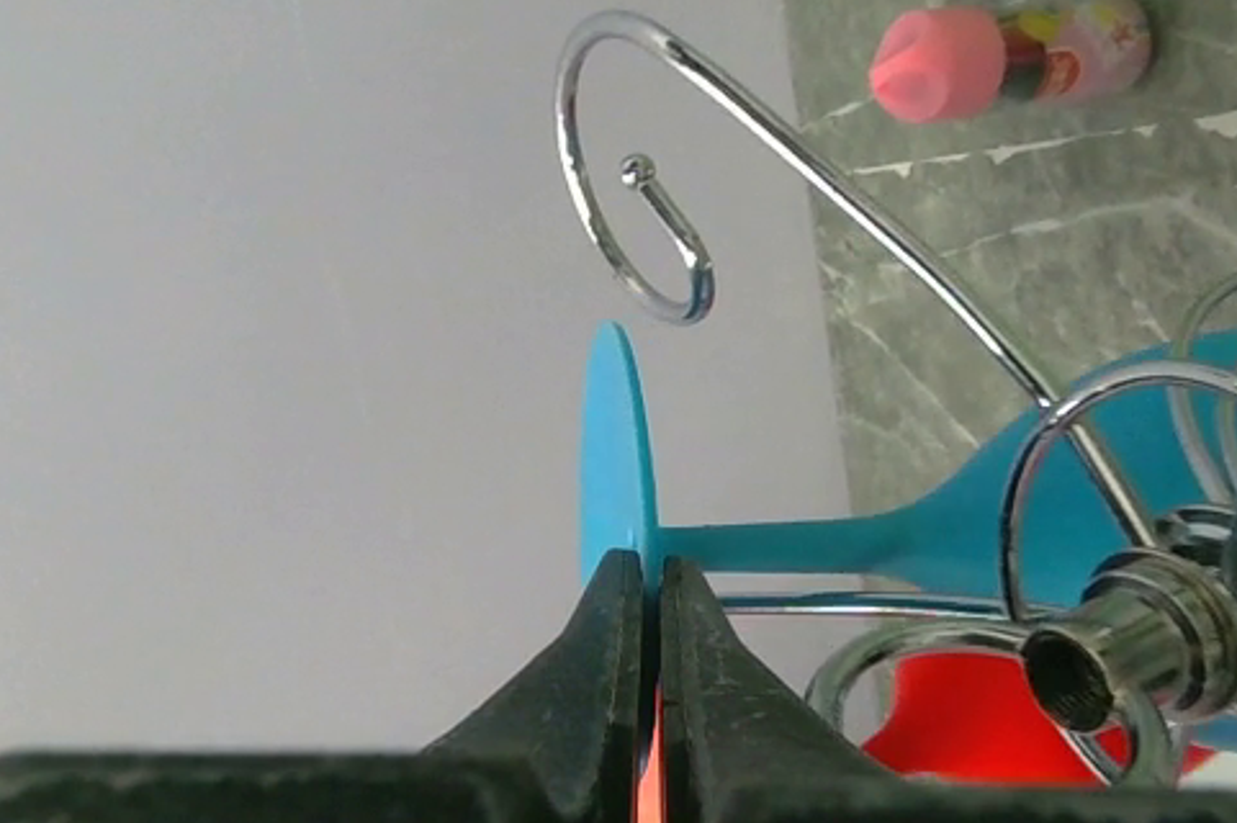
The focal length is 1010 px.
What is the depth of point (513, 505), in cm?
59.0
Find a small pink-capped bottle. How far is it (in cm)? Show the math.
Location: (963, 57)
Edges: (1006, 15), (1014, 102)
Span in the image = sqrt((1014 - 1006)^2 + (102 - 15)^2) = 87 px
Actual span: about 3.3 cm
Distance from the camera = focal length * actual span / span in the image = 1010 * 3.3 / 87 = 38.3 cm
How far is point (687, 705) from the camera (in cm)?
9.0
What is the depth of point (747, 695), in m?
0.092
